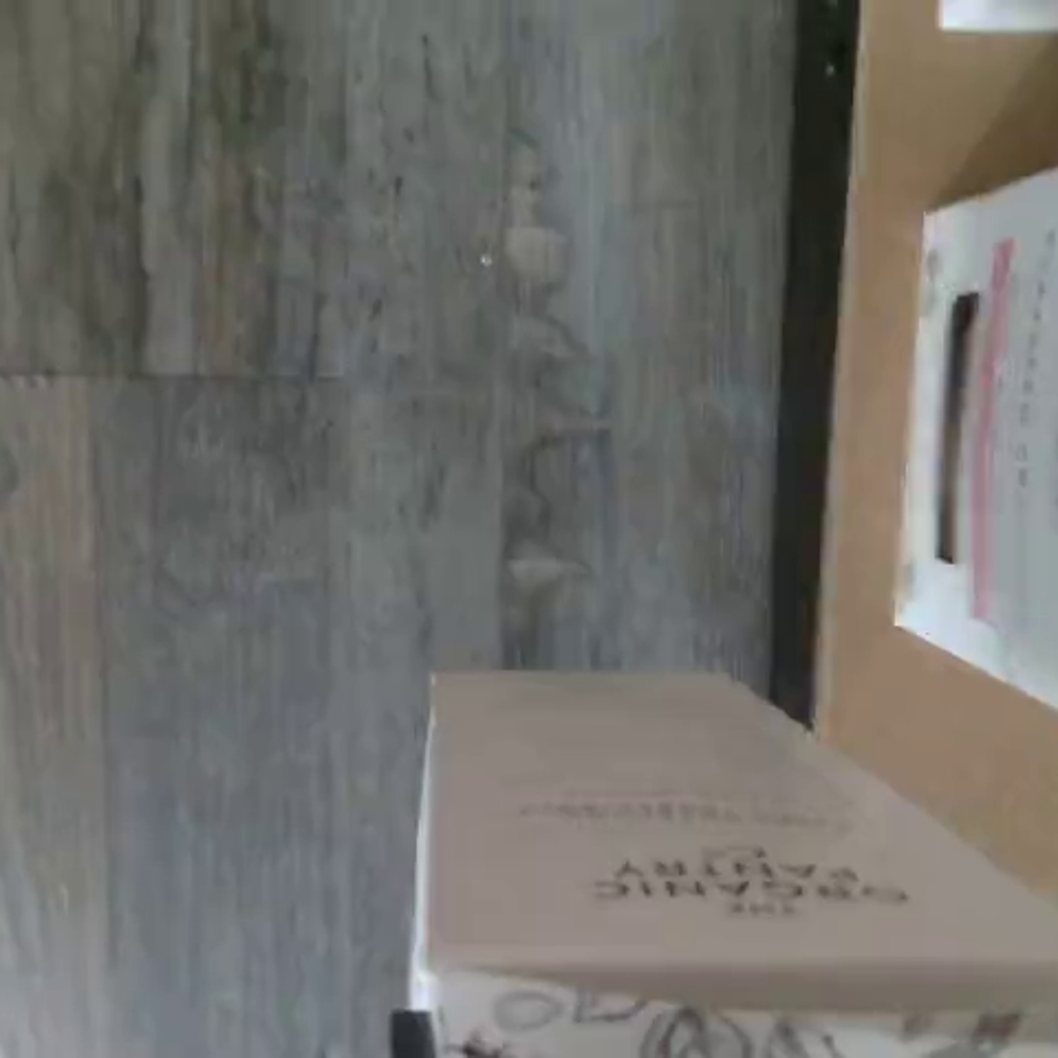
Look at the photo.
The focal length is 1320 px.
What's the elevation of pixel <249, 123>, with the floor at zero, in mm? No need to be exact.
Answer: 0mm.
